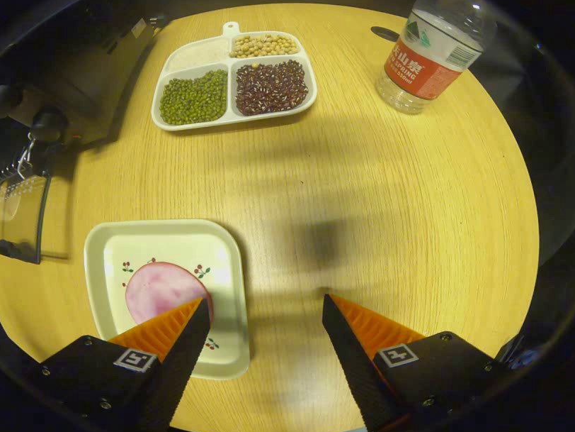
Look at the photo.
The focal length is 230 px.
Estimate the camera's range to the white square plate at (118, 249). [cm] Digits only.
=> 16.3
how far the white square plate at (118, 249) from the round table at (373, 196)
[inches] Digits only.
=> 8.9
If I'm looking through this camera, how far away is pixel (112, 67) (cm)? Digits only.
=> 13.3
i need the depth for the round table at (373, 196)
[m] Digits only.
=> 0.170
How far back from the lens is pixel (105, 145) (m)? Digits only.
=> 0.179
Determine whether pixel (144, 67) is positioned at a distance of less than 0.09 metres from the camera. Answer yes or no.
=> no
